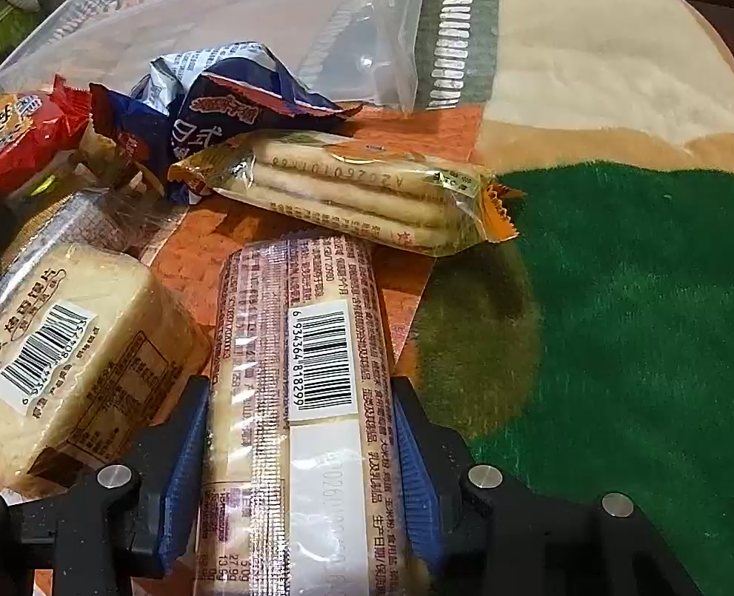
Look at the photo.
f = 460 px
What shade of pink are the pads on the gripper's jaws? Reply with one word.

Blue

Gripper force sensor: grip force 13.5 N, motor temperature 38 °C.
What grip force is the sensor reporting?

The sensor reports a grip force of 13.5 N.

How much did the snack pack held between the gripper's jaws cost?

I can't tell its price from the photo.

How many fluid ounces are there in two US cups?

Two US cups hold 16 US fluid ounces.

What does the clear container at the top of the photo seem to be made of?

Translucent plastic

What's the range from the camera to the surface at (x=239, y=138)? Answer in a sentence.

From the viewpoint of this photo, the surface at (x=239, y=138) is 14.8 cm away.

